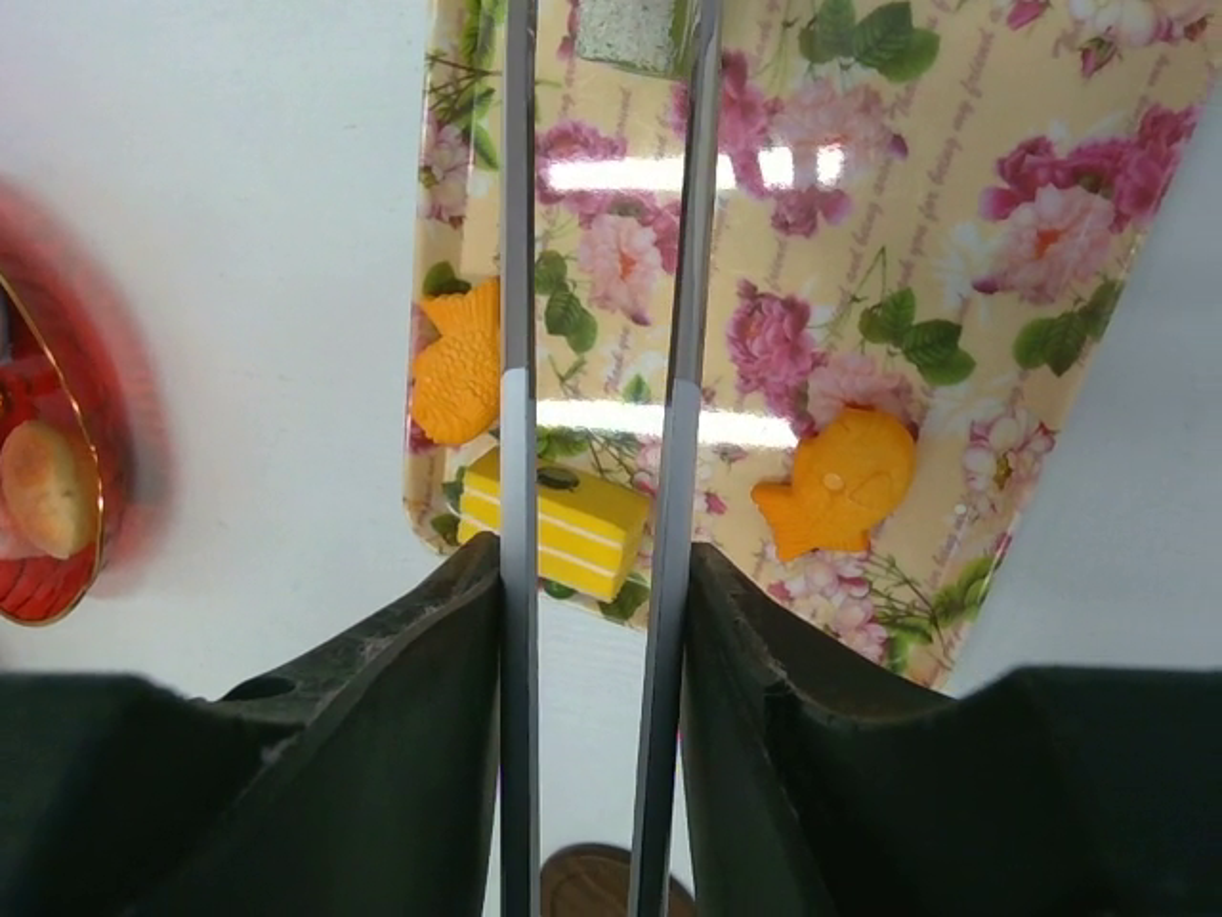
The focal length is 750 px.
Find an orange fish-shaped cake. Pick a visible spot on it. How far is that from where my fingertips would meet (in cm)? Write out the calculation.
Where the fingertips would meet: pixel (593, 547), depth: about 14.9 cm
Orange fish-shaped cake: pixel (850, 469), depth: about 23.0 cm
Ahead = object depth - fingertip depth = 23.0 - 14.9 = 8.1 cm
Right of the fingertips: about 7.7 cm
Down from the fingertips: about -1.4 cm
Total distance = sqrt(ahead^2 + right^2 + down^2) = sqrt(8.1^2 + 7.7^2 + (-1.4)^2) = 11.3 cm
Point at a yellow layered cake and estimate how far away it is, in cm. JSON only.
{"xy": [592, 520], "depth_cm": 26.0}
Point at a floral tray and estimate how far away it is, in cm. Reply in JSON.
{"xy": [944, 176], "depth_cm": 21.0}
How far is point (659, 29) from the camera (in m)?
0.22
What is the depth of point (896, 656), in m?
0.27
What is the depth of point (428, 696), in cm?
7.5
